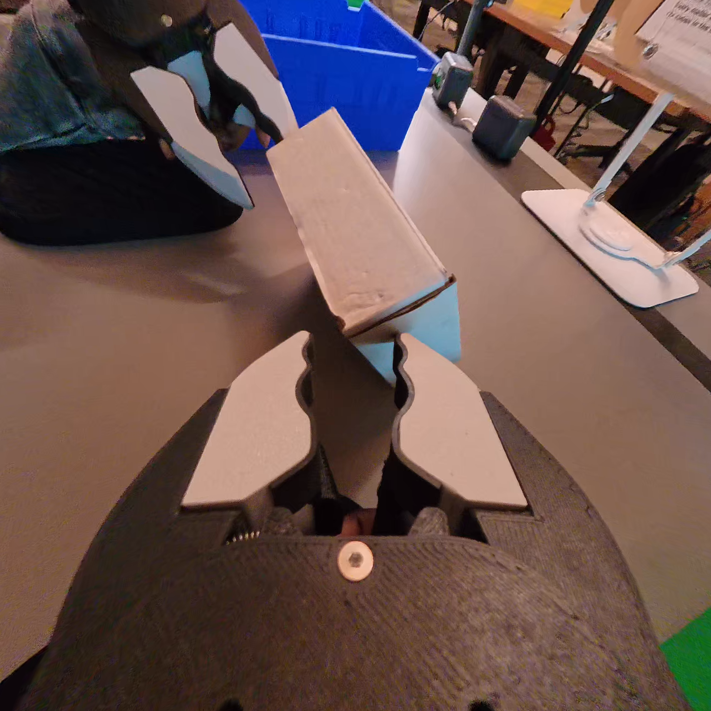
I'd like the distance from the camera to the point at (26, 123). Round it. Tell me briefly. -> The depth of the point at (26, 123) is 0.24 m.
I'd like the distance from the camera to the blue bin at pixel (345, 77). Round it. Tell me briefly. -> The depth of the blue bin at pixel (345, 77) is 0.32 m.
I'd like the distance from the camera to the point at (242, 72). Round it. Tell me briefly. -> The depth of the point at (242, 72) is 0.20 m.
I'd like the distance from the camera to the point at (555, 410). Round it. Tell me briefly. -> The depth of the point at (555, 410) is 0.25 m.
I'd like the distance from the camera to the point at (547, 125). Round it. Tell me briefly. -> The depth of the point at (547, 125) is 2.18 m.
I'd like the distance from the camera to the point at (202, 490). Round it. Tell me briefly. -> The depth of the point at (202, 490) is 0.06 m.
